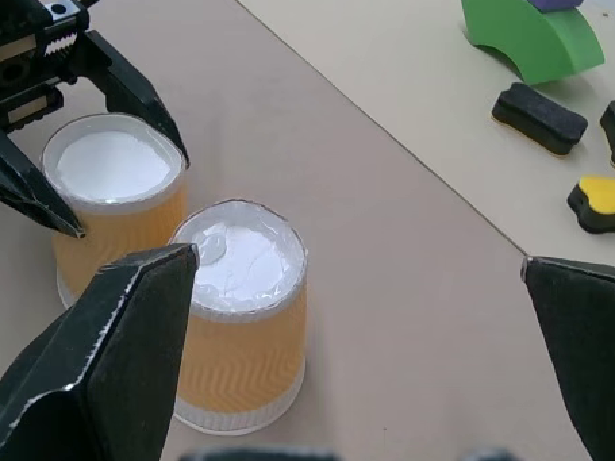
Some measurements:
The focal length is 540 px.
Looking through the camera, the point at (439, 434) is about 9.7 inches away.
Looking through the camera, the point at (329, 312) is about 11.1 inches away.
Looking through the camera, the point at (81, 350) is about 2.4 inches away.
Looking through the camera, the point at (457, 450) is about 9.6 inches away.
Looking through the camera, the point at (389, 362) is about 10.6 inches away.
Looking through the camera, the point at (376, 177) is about 14.1 inches away.
